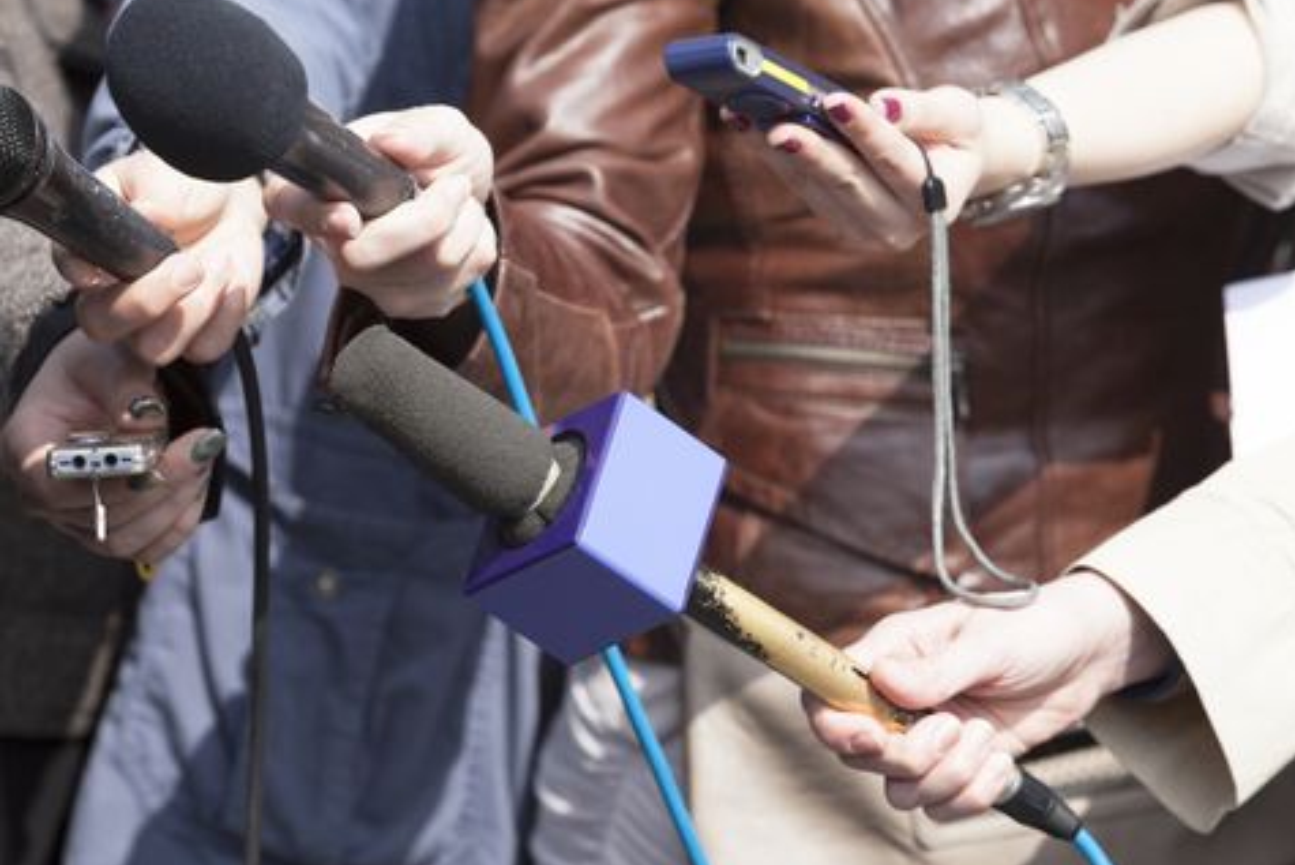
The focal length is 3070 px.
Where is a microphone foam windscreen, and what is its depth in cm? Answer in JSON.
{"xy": [443, 424], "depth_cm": 100.2}
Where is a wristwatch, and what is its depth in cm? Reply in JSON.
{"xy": [1037, 181], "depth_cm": 129.6}
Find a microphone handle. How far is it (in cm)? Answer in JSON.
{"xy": [843, 683], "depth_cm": 111.1}
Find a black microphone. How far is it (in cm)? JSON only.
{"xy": [639, 517], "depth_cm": 101.7}
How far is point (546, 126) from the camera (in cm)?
137.4
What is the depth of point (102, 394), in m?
1.20
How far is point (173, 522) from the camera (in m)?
1.23
